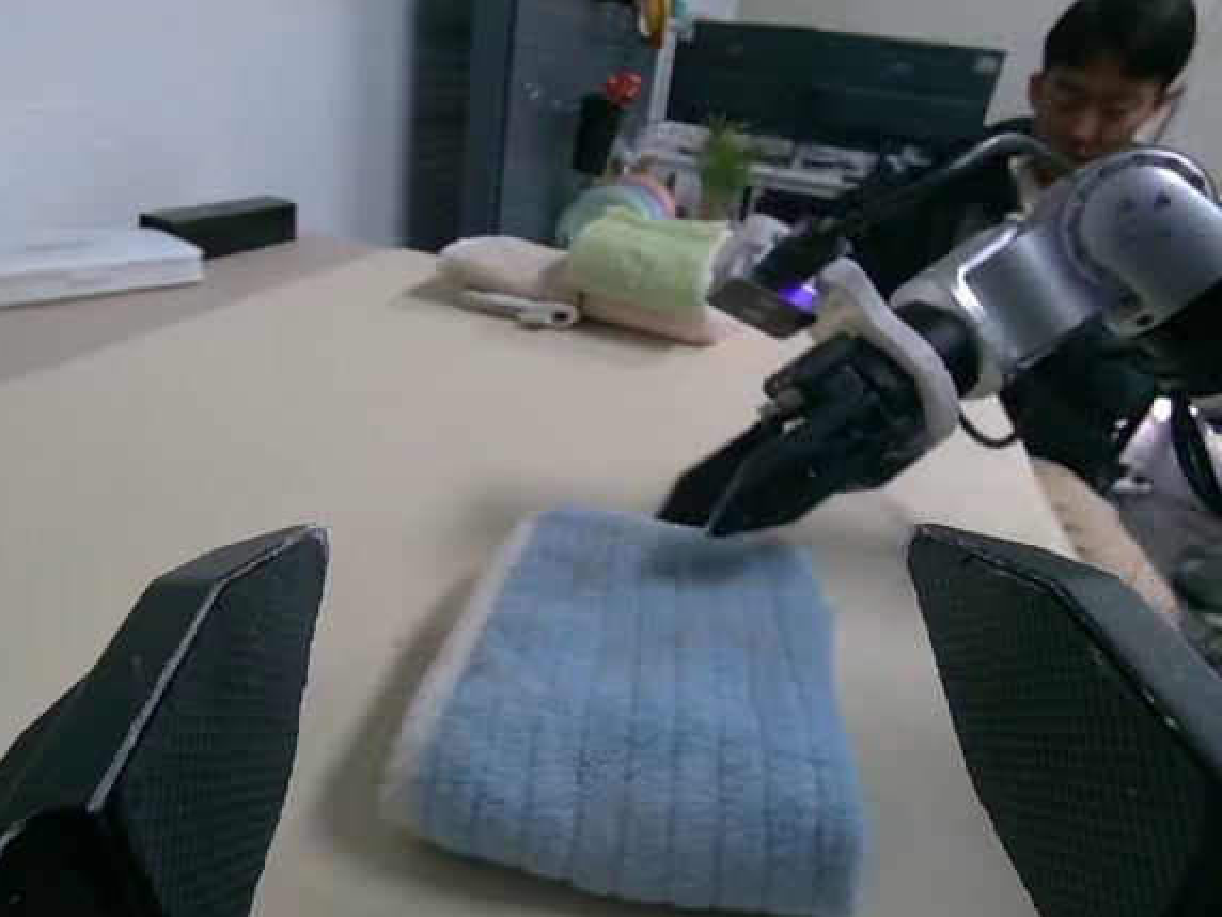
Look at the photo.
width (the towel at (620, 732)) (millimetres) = 120
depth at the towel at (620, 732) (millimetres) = 231
